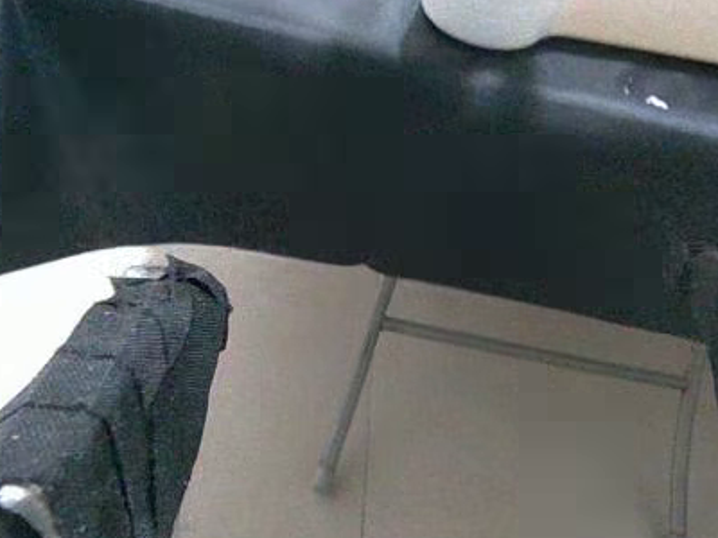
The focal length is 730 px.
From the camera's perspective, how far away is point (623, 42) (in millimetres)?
277

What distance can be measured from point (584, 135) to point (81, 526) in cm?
22.7

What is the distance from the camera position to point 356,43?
0.839 feet

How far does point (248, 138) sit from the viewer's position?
0.281 meters

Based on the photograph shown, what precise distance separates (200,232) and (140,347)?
9.54 inches

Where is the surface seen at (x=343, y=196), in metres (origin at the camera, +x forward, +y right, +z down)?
(0.291, -0.006, -0.029)

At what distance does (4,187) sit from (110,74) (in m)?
0.062

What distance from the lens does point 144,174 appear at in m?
0.299

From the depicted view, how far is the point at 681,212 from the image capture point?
0.878 feet

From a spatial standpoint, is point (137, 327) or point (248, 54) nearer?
point (137, 327)

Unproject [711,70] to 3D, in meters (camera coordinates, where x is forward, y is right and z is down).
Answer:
(0.280, 0.141, -0.079)

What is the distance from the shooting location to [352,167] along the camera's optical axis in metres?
0.282

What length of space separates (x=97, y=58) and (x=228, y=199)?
0.072 metres

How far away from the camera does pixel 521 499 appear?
86.2cm

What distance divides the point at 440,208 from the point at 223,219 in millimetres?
91

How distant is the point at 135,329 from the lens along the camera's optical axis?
3.15 inches

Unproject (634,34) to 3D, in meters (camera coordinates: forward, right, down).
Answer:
(0.273, 0.107, -0.090)

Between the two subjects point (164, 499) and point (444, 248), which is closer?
point (164, 499)

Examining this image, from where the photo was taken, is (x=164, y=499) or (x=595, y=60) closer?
(x=164, y=499)

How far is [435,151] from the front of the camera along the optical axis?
0.889ft

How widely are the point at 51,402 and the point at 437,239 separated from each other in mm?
236
